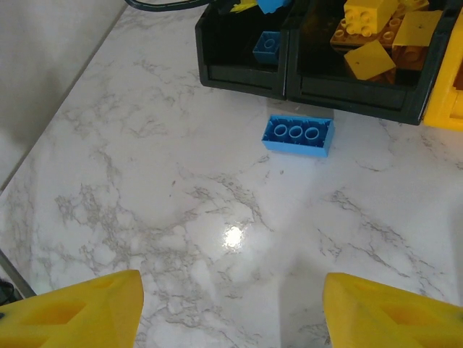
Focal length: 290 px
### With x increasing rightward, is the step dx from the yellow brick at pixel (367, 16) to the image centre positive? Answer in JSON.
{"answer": "no"}

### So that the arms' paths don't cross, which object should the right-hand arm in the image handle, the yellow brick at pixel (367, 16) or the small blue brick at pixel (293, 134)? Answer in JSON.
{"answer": "the yellow brick"}

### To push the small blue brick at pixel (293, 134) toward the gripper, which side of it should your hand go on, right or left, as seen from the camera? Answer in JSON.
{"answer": "right"}

